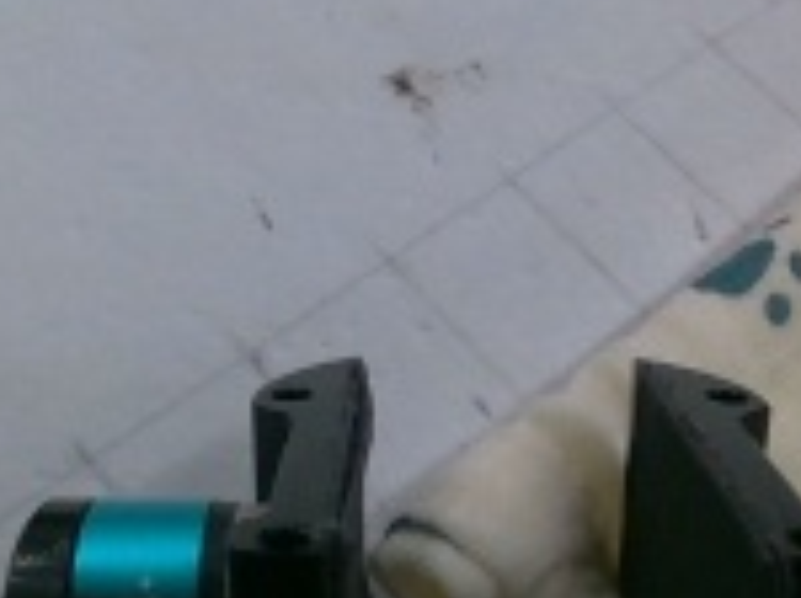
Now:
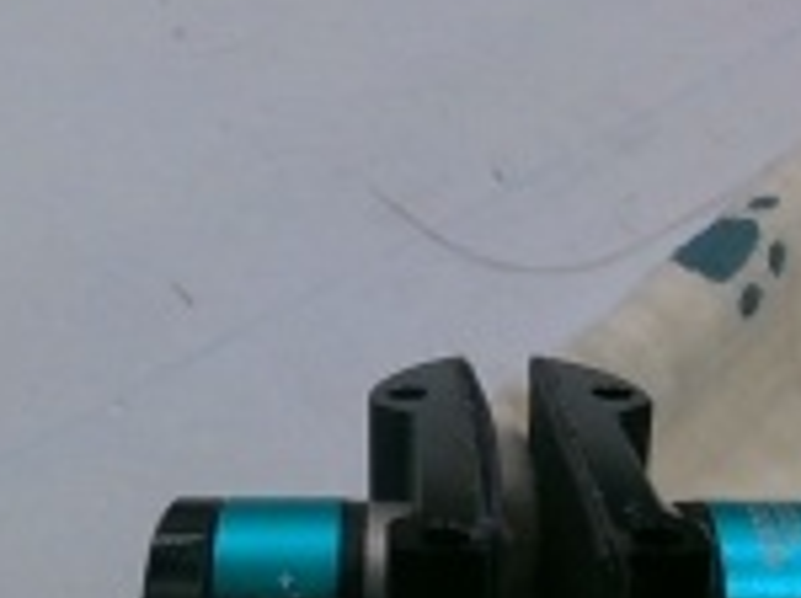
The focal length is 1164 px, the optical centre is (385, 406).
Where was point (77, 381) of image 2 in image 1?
out of view
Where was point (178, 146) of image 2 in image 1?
out of view
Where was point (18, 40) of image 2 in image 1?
out of view
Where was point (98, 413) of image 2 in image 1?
out of view
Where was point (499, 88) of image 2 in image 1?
out of view
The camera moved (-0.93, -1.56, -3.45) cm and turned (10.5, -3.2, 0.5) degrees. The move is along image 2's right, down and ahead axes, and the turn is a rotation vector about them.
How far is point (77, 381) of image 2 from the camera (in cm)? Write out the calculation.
In image 1: out of view, so can't triangulate
Depth by eye ≈ 17.5 cm
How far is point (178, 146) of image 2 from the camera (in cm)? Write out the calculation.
In image 1: out of view, so can't triangulate
Depth by eye ≈ 21.1 cm
